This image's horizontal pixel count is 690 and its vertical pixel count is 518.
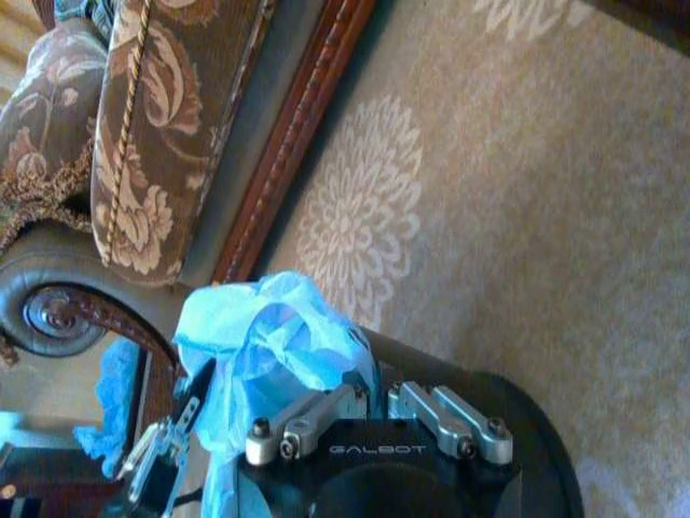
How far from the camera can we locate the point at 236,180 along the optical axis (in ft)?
2.706

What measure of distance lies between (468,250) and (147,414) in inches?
55.51

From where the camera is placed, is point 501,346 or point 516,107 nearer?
point 501,346

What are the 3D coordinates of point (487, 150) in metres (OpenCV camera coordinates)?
(0.200, -0.124, 0.502)

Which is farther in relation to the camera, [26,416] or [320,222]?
[26,416]

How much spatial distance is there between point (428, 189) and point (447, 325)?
0.179m

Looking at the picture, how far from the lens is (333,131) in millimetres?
887

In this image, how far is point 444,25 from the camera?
627mm

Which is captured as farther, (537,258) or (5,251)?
(5,251)

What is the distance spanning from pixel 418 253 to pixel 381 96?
313 millimetres

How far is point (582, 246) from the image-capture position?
0.375m

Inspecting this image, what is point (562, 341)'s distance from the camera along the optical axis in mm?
372

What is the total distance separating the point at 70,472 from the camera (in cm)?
185.7

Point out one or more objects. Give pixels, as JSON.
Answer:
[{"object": "garbage bag", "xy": [271, 335]}]

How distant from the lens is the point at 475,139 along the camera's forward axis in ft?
1.713

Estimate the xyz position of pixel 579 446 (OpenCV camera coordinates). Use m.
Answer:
(0.225, 0.132, 0.339)

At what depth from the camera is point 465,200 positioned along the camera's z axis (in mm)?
518

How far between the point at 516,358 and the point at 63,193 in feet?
3.045
